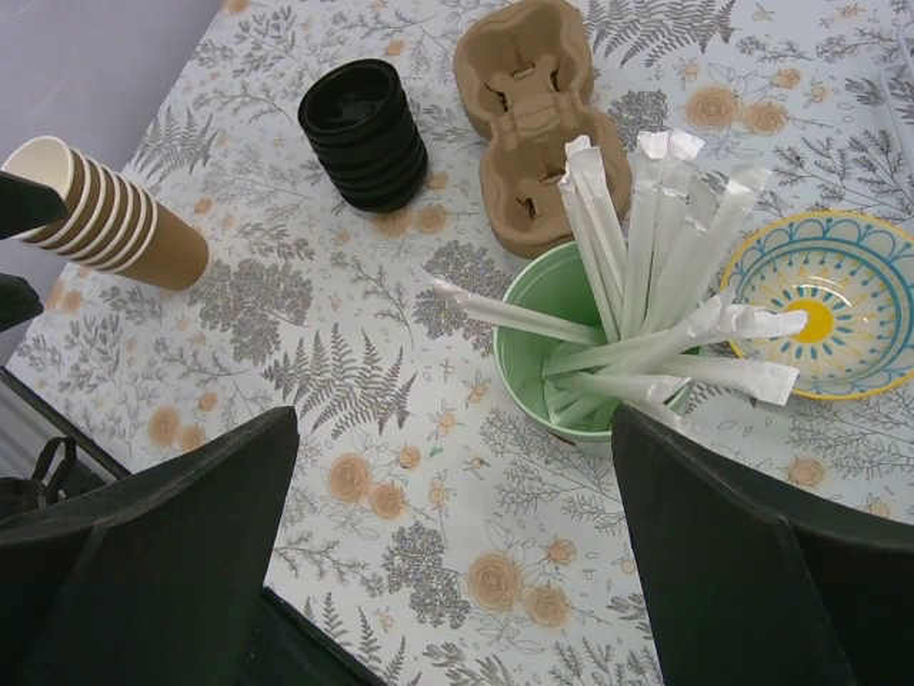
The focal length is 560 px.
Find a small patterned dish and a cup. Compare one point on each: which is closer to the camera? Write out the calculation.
Small patterned dish: pixel (839, 267), depth ≈ 37.6 cm
Cup: pixel (553, 286), depth ≈ 32.6 cm
Depths: 32.6 < 37.6
Answer: cup
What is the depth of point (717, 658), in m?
0.09
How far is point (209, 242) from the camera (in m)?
0.59
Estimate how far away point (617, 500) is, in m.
0.40
